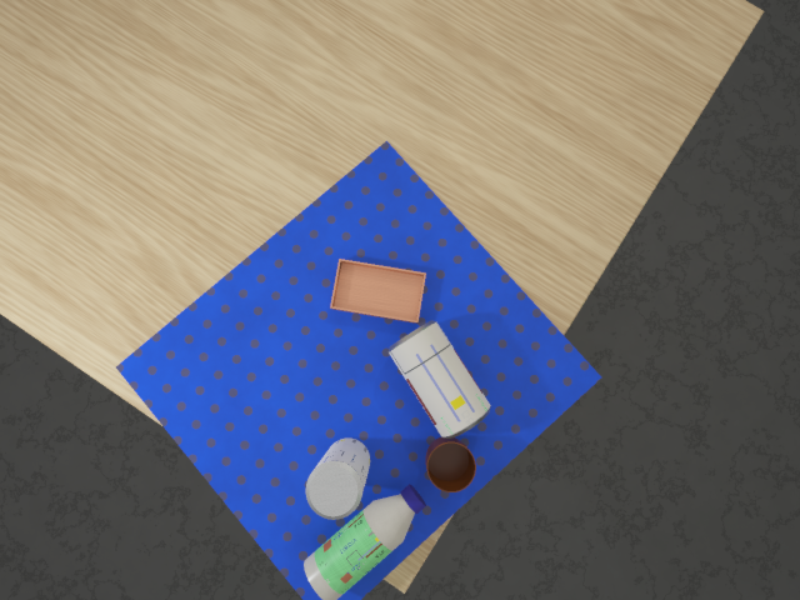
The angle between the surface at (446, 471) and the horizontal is 0°.
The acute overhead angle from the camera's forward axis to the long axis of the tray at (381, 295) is 82°.
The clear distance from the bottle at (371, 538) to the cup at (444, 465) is 0.023 m.
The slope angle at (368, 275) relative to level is 1°.
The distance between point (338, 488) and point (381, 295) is 0.238 m.
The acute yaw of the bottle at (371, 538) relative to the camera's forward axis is 49°.
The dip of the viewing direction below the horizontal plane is 84°.
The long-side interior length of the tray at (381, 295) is 0.103 m.
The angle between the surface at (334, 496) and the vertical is 90°.
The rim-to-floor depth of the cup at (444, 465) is 0.040 m.
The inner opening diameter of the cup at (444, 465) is 0.052 m.
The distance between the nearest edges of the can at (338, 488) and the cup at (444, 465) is 0.064 m.
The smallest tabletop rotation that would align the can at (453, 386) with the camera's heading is 34°.
